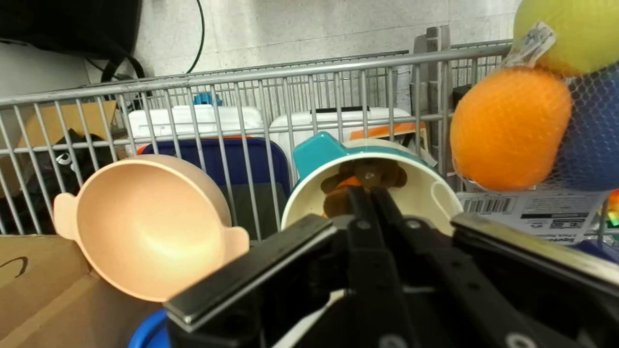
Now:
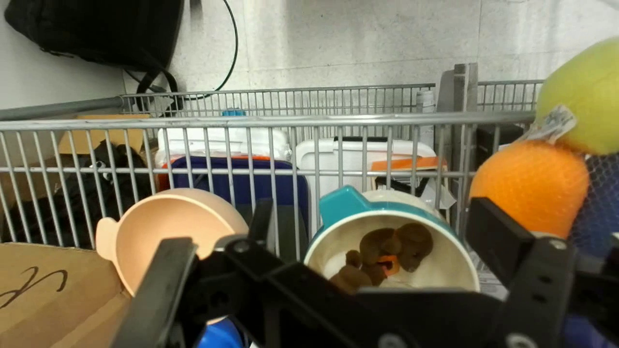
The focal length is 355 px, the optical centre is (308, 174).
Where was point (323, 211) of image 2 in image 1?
[299, 162]
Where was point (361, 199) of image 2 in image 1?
[337, 144]
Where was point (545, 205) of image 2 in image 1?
[529, 131]
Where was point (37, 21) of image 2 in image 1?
out of view
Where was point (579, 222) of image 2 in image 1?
[563, 147]
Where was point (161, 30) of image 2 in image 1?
[120, 13]
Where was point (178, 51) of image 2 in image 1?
[141, 36]
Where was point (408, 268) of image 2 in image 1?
hidden
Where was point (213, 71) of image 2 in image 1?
[180, 54]
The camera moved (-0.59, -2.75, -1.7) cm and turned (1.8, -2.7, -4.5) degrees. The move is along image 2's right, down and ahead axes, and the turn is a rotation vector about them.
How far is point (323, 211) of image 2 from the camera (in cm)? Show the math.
Same point in image 1: (299, 162)
Lens distortion: small
With the camera's turn undone = (299, 162) rotated by (-1.8, 2.7, 4.5) degrees = (316, 173)
Shift in y = 173 - 211 = -38 px
Pixels from centre = 173 - 174 = -1 px
Depth = (focal length * move down - pixels from centre * move ahead) / shift = (355 * (-2.75) - (-1) * (-1.7)) / (-38) = (-976.25 - 1.7) / (-38) = -977.95 / (-38) = 25.7 cm
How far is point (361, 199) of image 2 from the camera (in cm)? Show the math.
Same point in image 1: (337, 144)
Lens distortion: small
With the camera's turn undone = (337, 144) rotated by (-1.8, 2.7, 4.5) degrees = (356, 158)
Shift in y = 158 - 199 = -41 px
Pixels from centre = 158 - 174 = -16 px
Depth = (focal length * move down - pixels from centre * move ahead) / shift = (355 * (-2.75) - (-16) * (-1.7)) / (-41) = (-976.25 - 27.2) / (-41) = -1003.45 / (-41) = 24.5 cm
